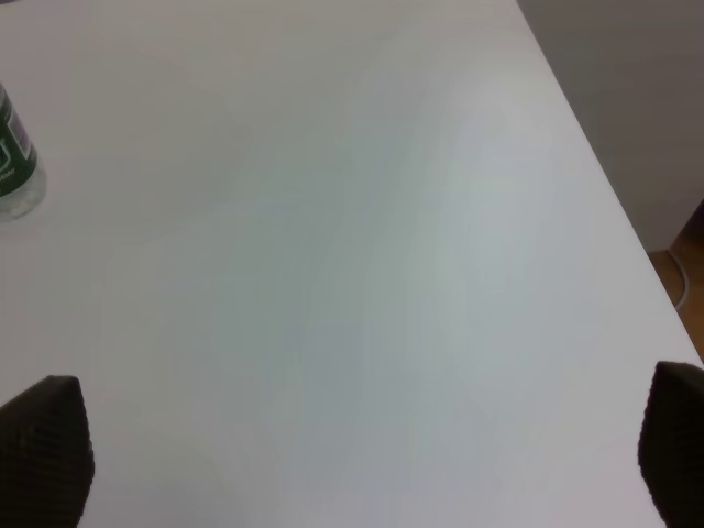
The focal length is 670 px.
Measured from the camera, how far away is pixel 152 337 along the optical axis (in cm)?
37.7

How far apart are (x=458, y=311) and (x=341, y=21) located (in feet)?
1.001

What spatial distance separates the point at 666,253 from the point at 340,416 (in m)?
1.389

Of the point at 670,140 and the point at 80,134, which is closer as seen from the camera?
the point at 80,134

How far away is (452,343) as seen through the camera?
15.43 inches

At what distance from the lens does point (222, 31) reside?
55.6 cm

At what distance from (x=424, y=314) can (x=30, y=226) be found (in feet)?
0.810

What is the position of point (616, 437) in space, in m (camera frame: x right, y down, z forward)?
(0.141, 0.094, 0.365)

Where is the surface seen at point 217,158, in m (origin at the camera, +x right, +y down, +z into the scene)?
(-0.095, -0.073, 0.467)

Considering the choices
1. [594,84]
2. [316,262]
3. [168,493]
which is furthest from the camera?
[594,84]

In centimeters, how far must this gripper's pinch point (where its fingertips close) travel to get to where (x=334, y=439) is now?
23.7

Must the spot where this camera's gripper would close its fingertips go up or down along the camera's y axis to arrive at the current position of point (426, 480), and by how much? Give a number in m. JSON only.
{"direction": "down", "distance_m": 0.079}

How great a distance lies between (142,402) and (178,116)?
22.6 centimetres

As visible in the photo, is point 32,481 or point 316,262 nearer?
point 32,481

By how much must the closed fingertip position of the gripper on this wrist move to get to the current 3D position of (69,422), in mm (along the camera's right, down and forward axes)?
(-49, -4, -9)

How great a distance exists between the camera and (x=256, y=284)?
1.329 ft

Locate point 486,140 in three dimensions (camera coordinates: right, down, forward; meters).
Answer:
(0.100, -0.093, 0.506)

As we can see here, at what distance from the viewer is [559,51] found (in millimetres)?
1005

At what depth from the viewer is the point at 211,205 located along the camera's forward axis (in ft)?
1.444

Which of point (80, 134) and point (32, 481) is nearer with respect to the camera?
point (32, 481)

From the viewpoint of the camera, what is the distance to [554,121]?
0.526 metres

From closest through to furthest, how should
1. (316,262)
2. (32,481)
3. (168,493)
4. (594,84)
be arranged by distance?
(32,481) < (168,493) < (316,262) < (594,84)

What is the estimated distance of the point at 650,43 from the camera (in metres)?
1.012

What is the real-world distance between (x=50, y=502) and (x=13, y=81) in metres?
0.468

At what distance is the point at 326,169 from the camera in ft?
1.545

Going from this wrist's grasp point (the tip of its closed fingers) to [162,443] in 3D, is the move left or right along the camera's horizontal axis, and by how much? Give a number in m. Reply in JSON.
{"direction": "left", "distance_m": 0.099}

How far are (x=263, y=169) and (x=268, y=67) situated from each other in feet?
0.374
